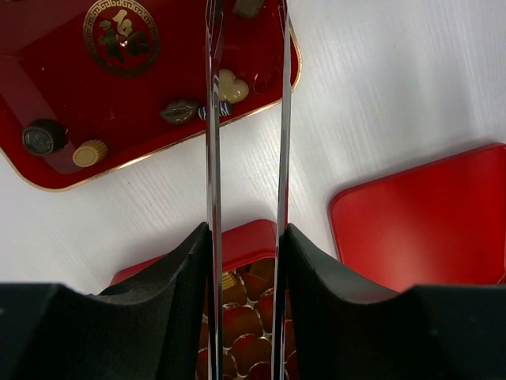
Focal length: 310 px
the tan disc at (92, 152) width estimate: 1.8 cm.
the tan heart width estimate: 2.2 cm.
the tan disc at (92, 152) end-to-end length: 2.7 cm.
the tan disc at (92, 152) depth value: 24.3 cm.
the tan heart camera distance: 24.0 cm.
